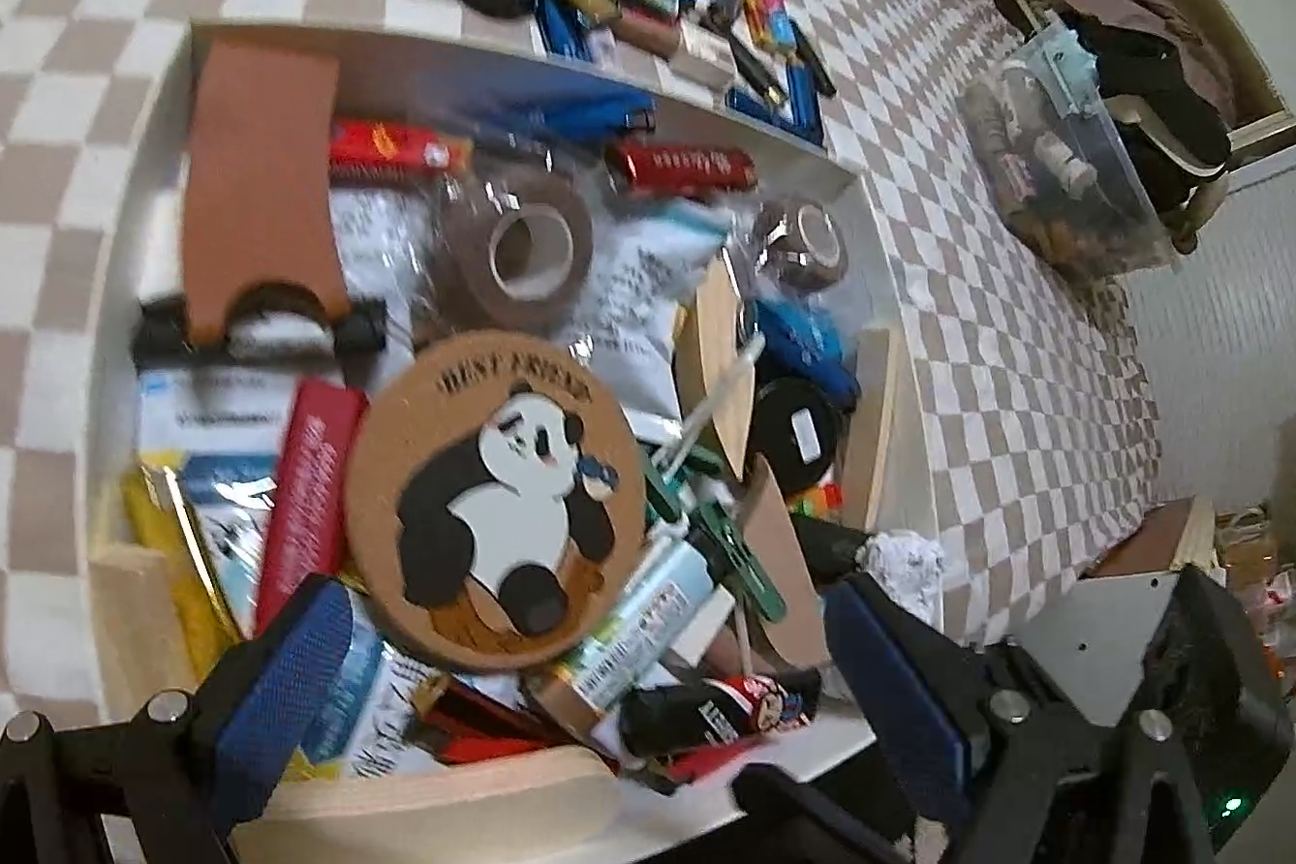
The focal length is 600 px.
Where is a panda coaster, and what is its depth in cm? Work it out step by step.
Location: (494, 477)
Edge pixels: (495, 331), (495, 669)
Size in pixels = 669 - 331 = 338 px
Actual size ≈ 9.7 cm
Depth = focal length * actual size / size in pixels = 600 * 9.7 / 338 = 17.2 cm
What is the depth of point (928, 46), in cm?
58.9
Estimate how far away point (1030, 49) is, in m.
0.480
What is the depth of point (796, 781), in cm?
12.1
